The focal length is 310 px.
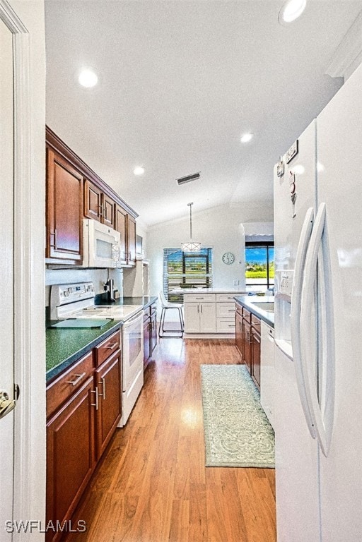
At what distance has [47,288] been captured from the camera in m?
2.44

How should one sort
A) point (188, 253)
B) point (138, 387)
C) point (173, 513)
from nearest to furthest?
point (173, 513), point (138, 387), point (188, 253)

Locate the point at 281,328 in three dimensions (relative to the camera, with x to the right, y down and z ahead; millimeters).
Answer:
(422, 243, 1312)

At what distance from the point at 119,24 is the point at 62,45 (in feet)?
1.05

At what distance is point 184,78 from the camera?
2188 millimetres

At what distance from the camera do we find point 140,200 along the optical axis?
16.1 ft

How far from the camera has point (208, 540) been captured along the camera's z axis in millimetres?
1444

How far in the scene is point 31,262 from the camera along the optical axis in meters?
0.92

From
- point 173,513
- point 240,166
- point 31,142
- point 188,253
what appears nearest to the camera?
point 31,142

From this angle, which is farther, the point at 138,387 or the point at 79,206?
the point at 138,387

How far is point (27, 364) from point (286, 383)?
2.96 ft

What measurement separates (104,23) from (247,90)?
53.9 inches

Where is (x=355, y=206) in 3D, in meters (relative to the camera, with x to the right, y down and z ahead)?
(0.39, -0.15, 0.70)

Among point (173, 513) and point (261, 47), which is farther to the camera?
point (261, 47)

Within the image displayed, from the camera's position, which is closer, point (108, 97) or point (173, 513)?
point (173, 513)

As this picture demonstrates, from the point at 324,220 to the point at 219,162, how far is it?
12.4 ft

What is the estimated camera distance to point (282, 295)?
123cm

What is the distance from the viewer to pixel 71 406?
4.83 ft

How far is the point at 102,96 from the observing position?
212cm

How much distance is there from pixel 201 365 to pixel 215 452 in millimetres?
2061

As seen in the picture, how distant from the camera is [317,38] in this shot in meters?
2.04

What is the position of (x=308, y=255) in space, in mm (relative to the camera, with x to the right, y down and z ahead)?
(358, -45, 873)

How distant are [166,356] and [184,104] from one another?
137 inches
